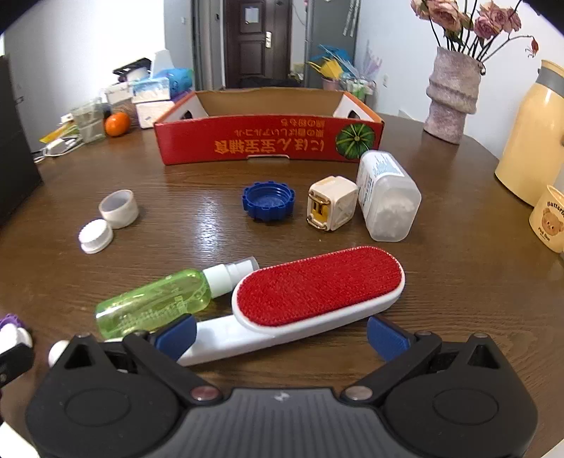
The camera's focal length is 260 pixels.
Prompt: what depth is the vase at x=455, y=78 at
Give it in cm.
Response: 39.8cm

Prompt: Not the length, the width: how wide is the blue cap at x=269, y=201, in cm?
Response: 5.2cm

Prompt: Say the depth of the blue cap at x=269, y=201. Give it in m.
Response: 0.268m

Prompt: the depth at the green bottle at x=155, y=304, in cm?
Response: 16.3cm

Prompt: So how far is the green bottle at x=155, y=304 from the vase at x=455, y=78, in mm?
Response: 689mm

